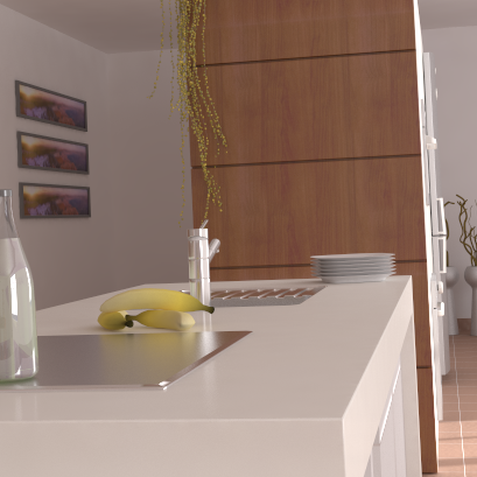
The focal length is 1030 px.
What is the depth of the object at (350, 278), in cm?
291.3
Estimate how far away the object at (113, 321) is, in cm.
186.5
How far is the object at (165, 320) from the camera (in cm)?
182.0
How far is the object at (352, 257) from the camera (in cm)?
291.5
